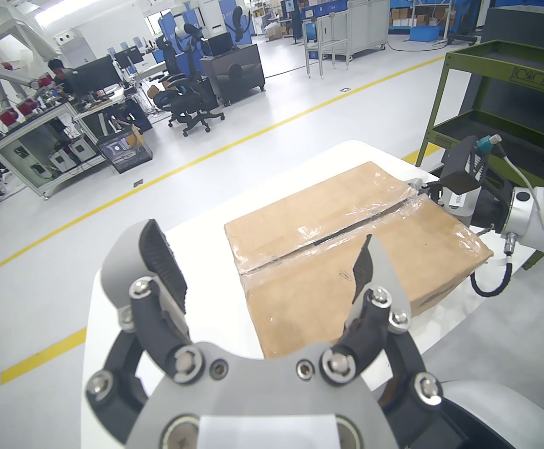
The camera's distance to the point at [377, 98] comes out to 2.3 m.
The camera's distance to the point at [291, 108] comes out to 2.7 m.
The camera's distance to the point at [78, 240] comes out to 1.8 m.
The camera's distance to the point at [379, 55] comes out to 3.4 m.
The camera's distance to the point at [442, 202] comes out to 0.3 m.
